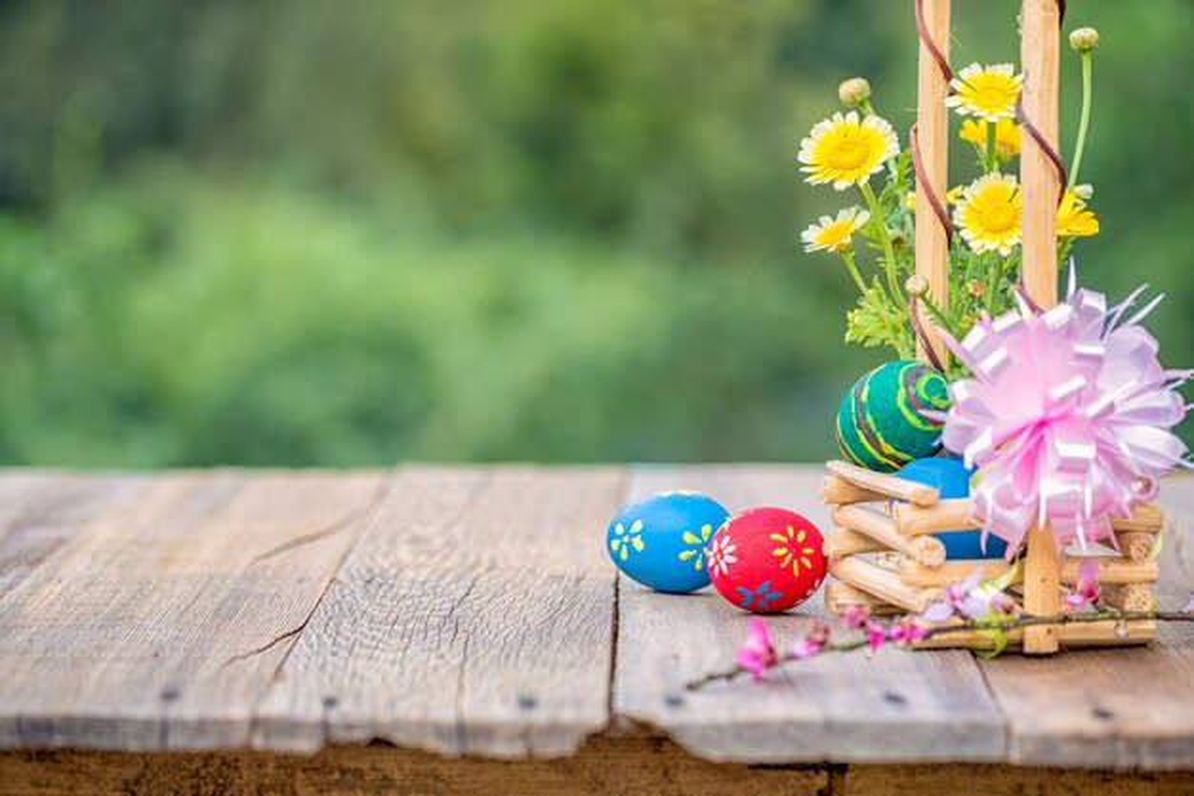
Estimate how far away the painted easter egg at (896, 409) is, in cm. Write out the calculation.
Opposite edges: (838, 406), (950, 406)
True span ~ 5.1 cm
Apparent span = 950 - 838 = 112 px
Focal length ~ 2640 px
Distance = focal length * true span / apparent span = 2640 * 5.1 / 112 = 120.2 cm
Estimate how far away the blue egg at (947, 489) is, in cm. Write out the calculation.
Opposite edges: (924, 458), (987, 559)
True span ~ 5.4 cm
Apparent span = sqrt((987 - 924)**2 + (559 - 458)**2) = 119 px
Distance = focal length * true span / apparent span = 2640 * 5.4 / 119 = 119.8 cm
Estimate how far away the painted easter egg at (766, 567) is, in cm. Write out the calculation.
Opposite edges: (705, 560), (827, 560)
True span ~ 5.8 cm
Apparent span = 827 - 705 = 122 px
Distance = focal length * true span / apparent span = 2640 * 5.8 / 122 = 125.5 cm
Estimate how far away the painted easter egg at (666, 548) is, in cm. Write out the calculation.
Opposite edges: (609, 524), (724, 523)
True span ~ 5.7 cm
Apparent span = sqrt((724 - 609)**2 + (524 - 523)**2) = 115 px
Distance = focal length * true span / apparent span = 2640 * 5.7 / 115 = 130.9 cm
